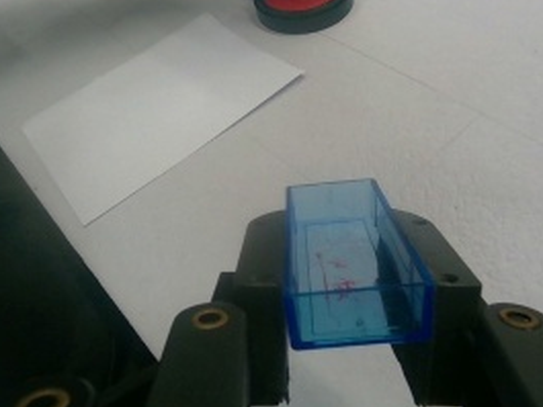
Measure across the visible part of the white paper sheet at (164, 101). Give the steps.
Actual span ≈ 14.7 cm
Endpoints: (53, 175), (249, 45)
Span in pixels = √((249 − 53)² + (175 − 45)²) = 235 px
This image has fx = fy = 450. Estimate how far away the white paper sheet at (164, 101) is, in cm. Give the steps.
Distance = focal length × actual span / span in pixels = 450 × 14.7 / 235 = 28.1 cm
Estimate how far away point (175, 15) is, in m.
0.330
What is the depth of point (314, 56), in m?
0.281
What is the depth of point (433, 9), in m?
0.290
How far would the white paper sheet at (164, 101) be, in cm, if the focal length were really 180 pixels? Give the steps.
Distance = focal length × actual span / span in pixels = 180 × 14.7 / 235 = 11.3 cm
